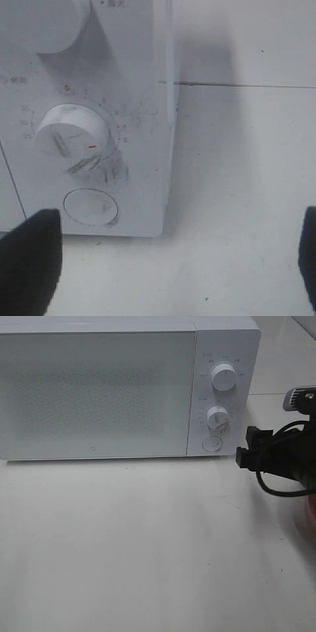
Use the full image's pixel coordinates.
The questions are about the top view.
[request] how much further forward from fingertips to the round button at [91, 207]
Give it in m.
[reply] 0.122 m.
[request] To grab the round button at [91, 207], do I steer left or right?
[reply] Left.
